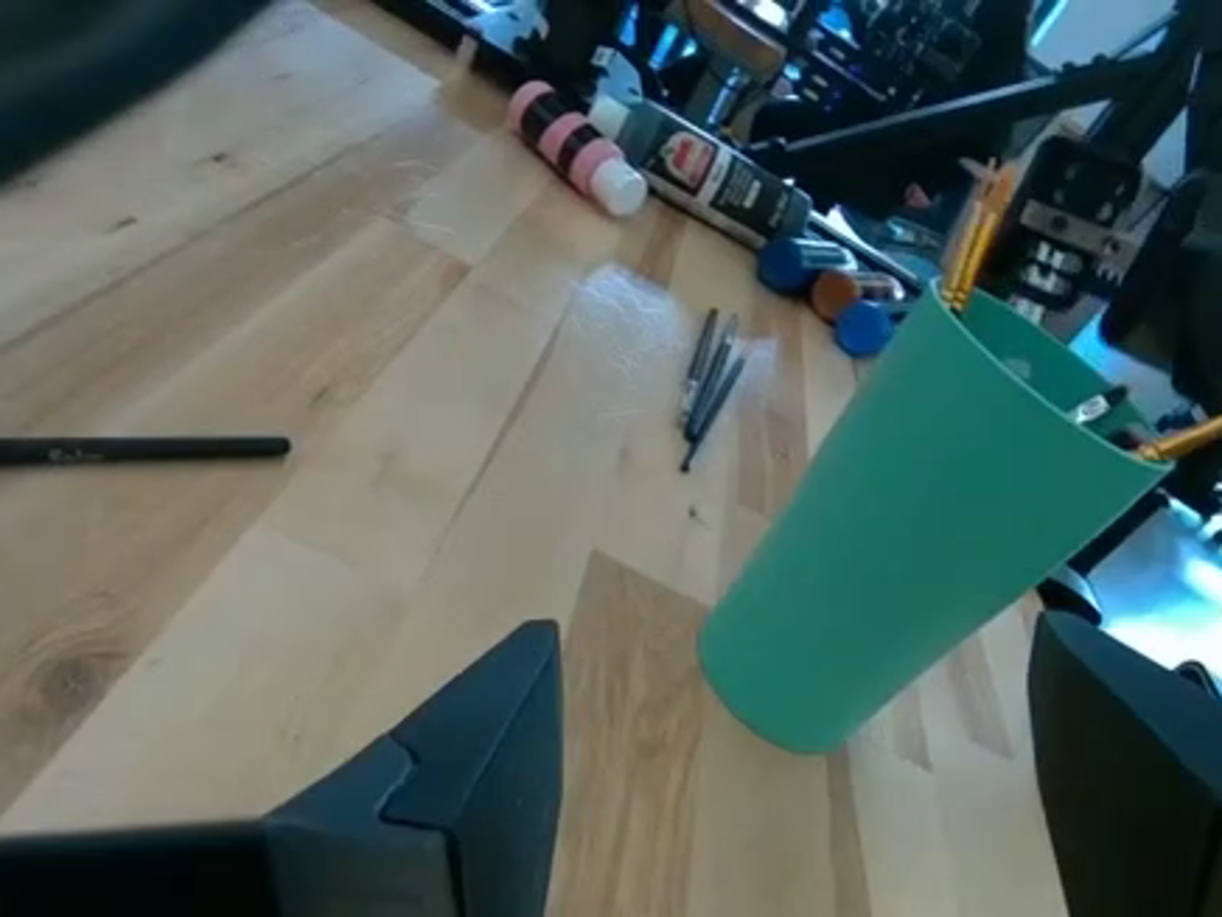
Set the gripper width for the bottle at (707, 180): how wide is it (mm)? 48 millimeters, roughly.
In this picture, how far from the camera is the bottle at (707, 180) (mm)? It's roughly 601 millimeters from the lens.
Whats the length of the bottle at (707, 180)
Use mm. Maybe 160 millimeters.
